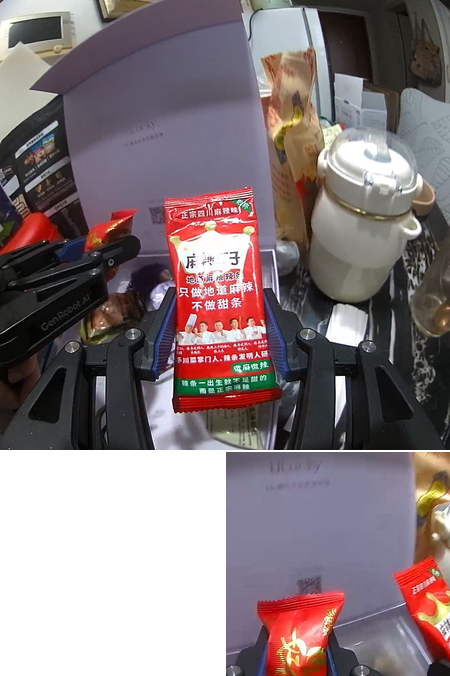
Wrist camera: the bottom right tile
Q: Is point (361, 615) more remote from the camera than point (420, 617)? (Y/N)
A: Y.
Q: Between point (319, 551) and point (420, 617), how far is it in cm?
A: 8.3 centimeters.
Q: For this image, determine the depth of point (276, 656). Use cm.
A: 8.1 centimeters.
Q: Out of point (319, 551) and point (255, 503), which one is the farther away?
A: Point (319, 551).
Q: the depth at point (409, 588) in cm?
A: 12.1 centimeters.
